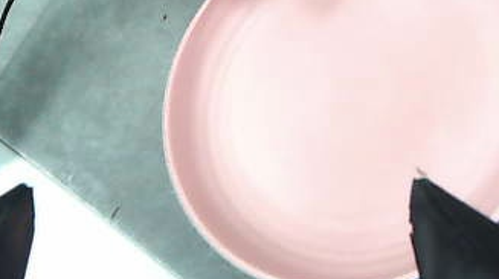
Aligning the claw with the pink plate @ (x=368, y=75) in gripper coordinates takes 76 millimetres right and 74 millimetres down.
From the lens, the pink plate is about 355 millimetres away.
